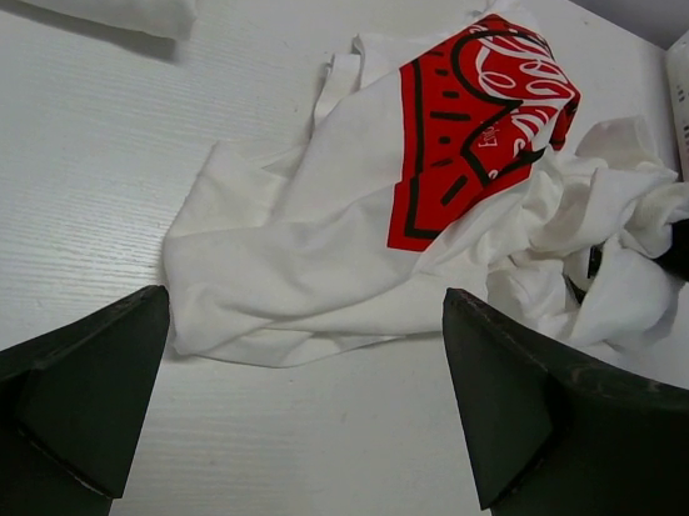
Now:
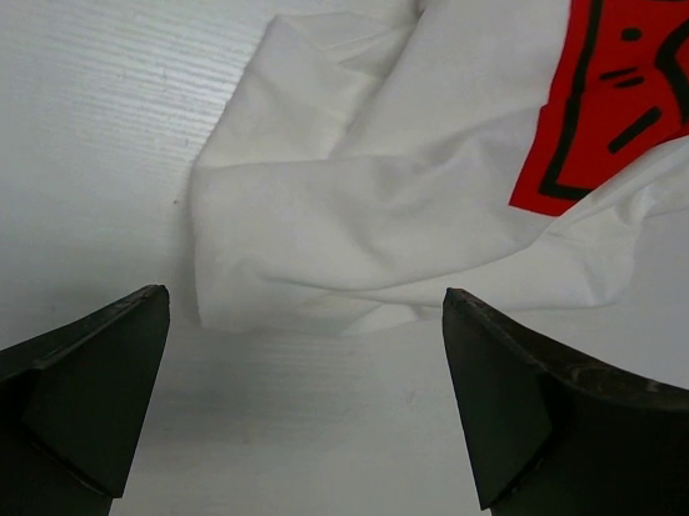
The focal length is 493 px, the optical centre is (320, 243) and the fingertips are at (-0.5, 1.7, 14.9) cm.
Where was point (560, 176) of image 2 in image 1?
[416, 223]
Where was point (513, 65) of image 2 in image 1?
[375, 162]
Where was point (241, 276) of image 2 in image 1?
[204, 304]
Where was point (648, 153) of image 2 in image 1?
[473, 210]
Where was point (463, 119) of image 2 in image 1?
[348, 197]
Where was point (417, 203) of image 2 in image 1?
[324, 247]
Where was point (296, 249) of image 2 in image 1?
[242, 284]
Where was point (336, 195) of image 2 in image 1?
[268, 248]
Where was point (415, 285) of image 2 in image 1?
[331, 314]
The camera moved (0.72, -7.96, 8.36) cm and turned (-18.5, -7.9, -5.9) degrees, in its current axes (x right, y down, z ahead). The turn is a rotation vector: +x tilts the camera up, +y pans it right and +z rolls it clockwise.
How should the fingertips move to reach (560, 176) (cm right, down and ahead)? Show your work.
Same point in image 1: (416, 223)
Lens distortion: small
Without the rotation = (416, 223) rotated by (18.5, 7.9, 5.9) degrees = (509, 67)
Shift in y = 67 − 176 = -109 px
Pixels from centre = 67 − 243 = -176 px
Depth = (focal length × move down − pixels from centre × move ahead) ÷ shift = (493 × (-7.96) − (-176) × 8.36) ÷ (-109) = (-3924.28 − (-1471.36)) ÷ (-109) = -2452.92 ÷ (-109) = 22.5 cm
Right of the camera ≈ 11.1 cm
Down from the camera ≈ -3.1 cm
Offset = (right, down, depth) − fingertips = (11.1, -3.1, 22.5) − (-0.5, 1.7, 14.9) = (11.6, -4.8, 7.6) cm
Between the fingers? no
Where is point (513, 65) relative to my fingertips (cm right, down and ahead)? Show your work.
Same point in image 1: (375, 162)
Lens distortion: small
Without the rotation = (375, 162) rotated by (18.5, 7.9, 5.9) degrees = (475, -11)
Shift in y = -11 − 65 = -76 px
Pixels from centre = -11 − 243 = -254 px
Depth = (focal length × move down − pixels from centre × move ahead) ÷ shift = (493 × (-7.96) − (-254) × 8.36) ÷ (-76) = (-3924.28 − (-2123.44)) ÷ (-76) = -1800.84 ÷ (-76) = 23.7 cm
Right of the camera = (x − centre x) × depth ÷ focal length = (513 − 320) × 23.7 ÷ 493 = 9.3 cm
Down from the camera = (y − centre y) × depth ÷ focal length = (65 − 243) × 23.7 ÷ 493 = -8.6 cm
Offset = (right, down, depth) − fingertips = (9.3, -8.6, 23.7) − (-0.5, 1.7, 14.9) = (9.8, -10.3, 8.8) cm
Between the fingers? no
